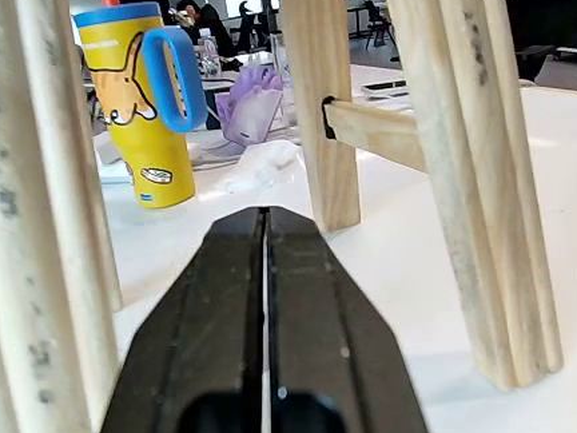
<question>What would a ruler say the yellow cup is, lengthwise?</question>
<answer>20.9 centimeters</answer>
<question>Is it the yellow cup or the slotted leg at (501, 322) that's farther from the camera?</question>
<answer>The yellow cup</answer>
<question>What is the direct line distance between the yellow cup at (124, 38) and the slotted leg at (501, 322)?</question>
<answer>37.5 centimeters</answer>
